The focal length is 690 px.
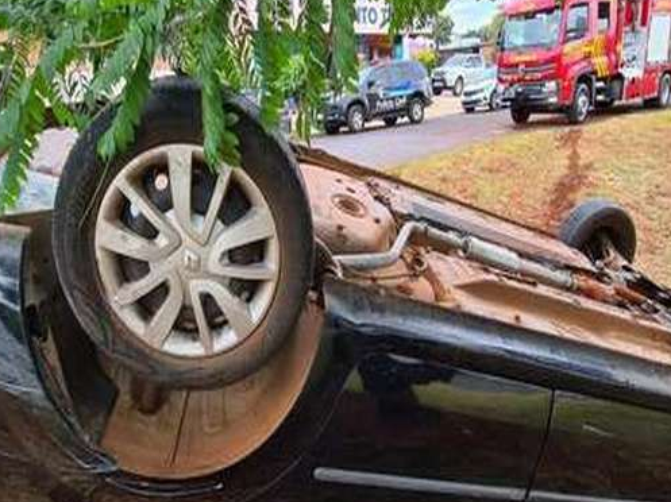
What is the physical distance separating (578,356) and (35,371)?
1.33m

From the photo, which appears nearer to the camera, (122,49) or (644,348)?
(122,49)

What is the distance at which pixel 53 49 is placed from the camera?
1.12 meters

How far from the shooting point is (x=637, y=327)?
2285 millimetres

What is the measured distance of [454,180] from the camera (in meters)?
8.47

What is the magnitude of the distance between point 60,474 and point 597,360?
138cm

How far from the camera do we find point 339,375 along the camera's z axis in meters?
1.61

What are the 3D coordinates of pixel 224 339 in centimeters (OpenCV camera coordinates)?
(-25, 20, 155)

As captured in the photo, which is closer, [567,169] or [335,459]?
[335,459]

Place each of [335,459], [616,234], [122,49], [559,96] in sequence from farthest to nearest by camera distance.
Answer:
1. [559,96]
2. [616,234]
3. [335,459]
4. [122,49]

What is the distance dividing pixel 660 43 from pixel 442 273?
18.3 meters

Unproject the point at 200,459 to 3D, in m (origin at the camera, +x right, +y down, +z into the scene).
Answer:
(-0.34, 0.52, 1.71)

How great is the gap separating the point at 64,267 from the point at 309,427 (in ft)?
2.15

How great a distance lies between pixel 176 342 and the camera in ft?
5.06

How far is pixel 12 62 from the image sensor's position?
46.0 inches

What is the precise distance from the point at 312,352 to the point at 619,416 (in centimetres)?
85

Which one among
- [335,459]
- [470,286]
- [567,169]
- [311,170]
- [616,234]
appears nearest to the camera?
[335,459]

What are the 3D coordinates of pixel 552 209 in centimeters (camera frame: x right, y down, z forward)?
(222, -42, 698)

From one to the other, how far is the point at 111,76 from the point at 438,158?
9237 mm

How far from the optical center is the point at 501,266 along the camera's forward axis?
2.44 meters

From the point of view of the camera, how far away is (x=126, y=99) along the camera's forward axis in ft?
3.87

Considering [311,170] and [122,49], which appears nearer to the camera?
[122,49]

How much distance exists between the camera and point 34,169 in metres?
1.98
